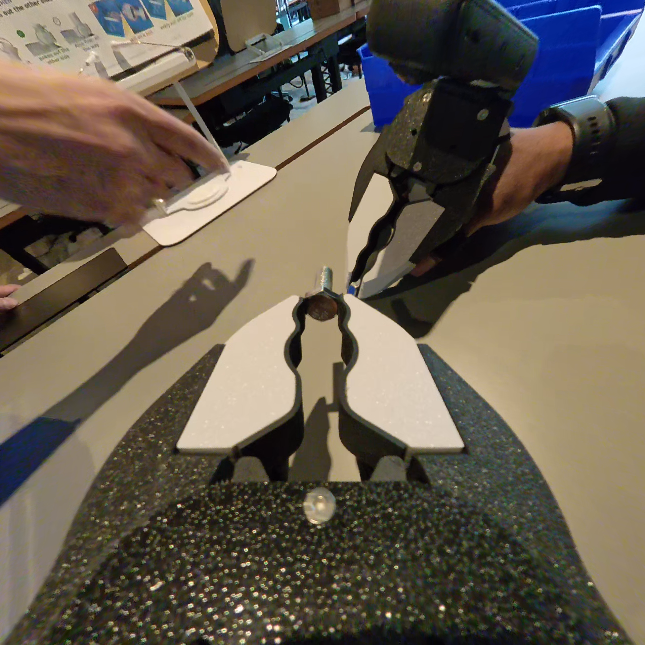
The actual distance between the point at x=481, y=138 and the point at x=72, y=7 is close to 50cm.
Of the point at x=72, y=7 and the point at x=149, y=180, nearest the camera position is the point at x=149, y=180.
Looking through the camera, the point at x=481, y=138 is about 16cm away.
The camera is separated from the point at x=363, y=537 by 5cm.
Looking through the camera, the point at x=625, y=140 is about 19cm away.
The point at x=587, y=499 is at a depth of 13cm.
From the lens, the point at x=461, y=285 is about 23cm away.
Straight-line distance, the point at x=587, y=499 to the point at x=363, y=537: 16cm.
